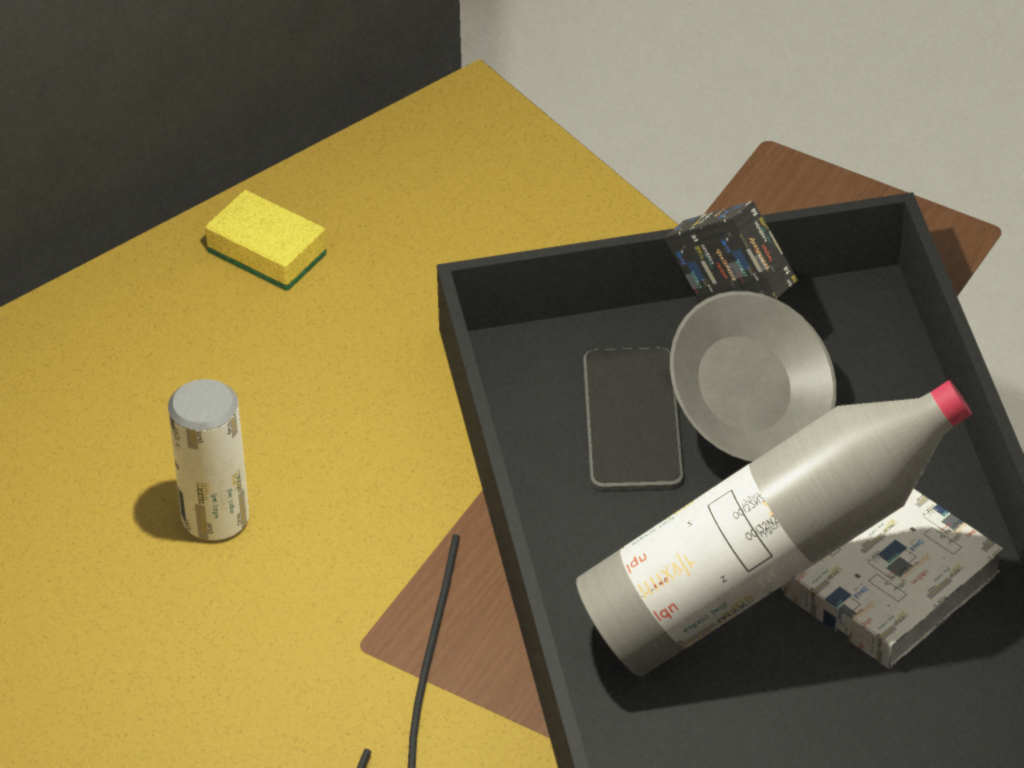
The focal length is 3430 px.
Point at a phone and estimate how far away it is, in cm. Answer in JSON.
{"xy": [632, 420], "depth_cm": 274.0}
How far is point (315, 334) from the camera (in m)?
2.827
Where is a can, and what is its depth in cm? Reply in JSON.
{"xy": [209, 459], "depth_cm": 260.0}
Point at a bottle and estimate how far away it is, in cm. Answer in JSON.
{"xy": [764, 525], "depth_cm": 248.3}
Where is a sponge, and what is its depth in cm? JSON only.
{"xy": [266, 240], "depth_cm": 286.0}
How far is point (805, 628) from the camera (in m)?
2.599
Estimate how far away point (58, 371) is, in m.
2.801
